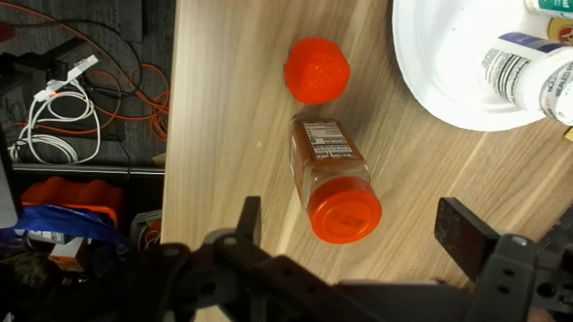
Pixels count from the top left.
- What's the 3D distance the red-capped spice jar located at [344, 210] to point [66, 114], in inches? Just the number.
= 58.8
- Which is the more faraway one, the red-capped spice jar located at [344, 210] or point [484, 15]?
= point [484, 15]
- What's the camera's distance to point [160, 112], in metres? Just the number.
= 1.401
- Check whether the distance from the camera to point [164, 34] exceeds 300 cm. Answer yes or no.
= No.
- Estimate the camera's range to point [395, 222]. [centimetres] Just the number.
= 35.9
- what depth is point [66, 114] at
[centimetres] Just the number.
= 133.7
